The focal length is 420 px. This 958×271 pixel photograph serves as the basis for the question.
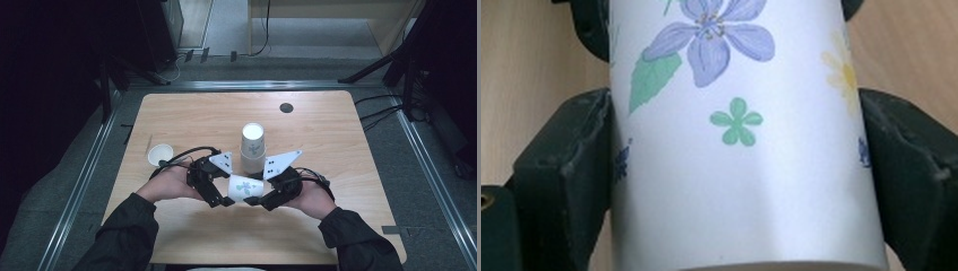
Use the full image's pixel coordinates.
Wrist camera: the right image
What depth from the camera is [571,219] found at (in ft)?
0.221

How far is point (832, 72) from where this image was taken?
0.274 ft

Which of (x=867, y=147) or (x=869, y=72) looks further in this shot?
(x=869, y=72)

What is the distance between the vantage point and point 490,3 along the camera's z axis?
0.293 meters

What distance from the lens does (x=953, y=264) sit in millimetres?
74

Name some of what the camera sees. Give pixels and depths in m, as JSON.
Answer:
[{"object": "flowered paper cup", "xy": [739, 106], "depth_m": 0.074}]

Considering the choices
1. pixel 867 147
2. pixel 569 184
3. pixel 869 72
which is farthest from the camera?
pixel 869 72

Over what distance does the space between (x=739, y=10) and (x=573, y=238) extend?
5.0 cm

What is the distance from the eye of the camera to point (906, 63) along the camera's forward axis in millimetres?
257

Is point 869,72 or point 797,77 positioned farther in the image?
point 869,72

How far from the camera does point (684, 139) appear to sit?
0.245 ft

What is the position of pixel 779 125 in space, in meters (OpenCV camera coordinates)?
(0.010, -0.002, 0.074)

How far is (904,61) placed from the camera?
0.258m

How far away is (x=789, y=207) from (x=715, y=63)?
0.093ft

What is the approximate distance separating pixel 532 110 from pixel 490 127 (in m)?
0.026

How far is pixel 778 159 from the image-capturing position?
0.237 feet

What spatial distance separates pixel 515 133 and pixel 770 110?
207 millimetres

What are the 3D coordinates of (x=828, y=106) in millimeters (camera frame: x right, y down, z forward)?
(20, -6, 80)
